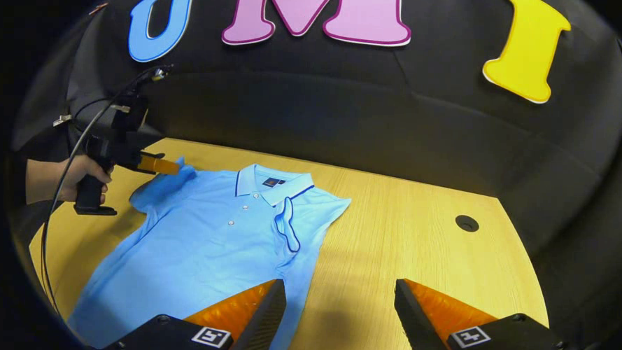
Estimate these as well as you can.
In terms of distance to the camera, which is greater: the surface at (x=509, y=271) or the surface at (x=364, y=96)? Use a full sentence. Comparing the surface at (x=364, y=96) and the surface at (x=509, y=271), the more distant object is the surface at (x=364, y=96).
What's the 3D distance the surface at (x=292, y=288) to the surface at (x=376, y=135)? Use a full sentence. Taking depth into account, the surface at (x=292, y=288) and the surface at (x=376, y=135) are 359mm apart.
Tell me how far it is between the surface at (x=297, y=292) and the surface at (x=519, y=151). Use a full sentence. In the real scene, the surface at (x=297, y=292) and the surface at (x=519, y=151) are separated by 526mm, point to point.
